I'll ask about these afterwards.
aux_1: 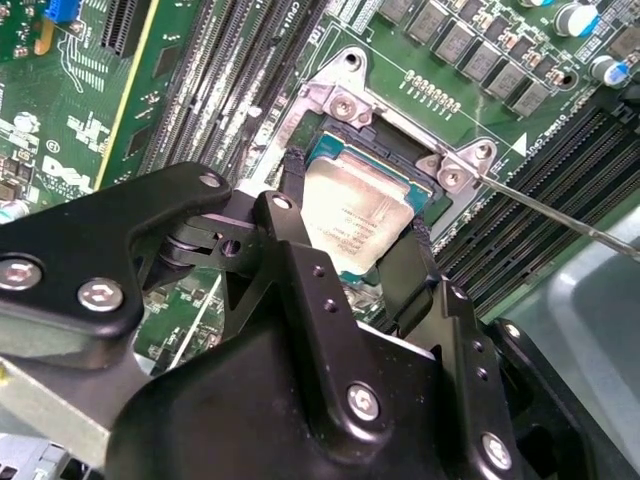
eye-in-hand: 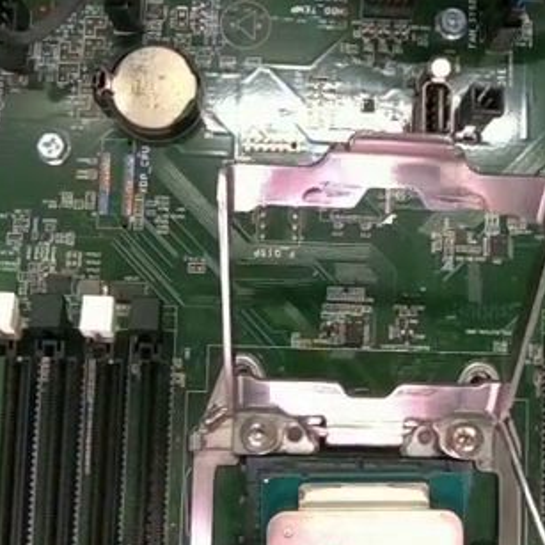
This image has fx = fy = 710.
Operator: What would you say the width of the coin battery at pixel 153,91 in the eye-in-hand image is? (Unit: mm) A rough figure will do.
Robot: 22 mm
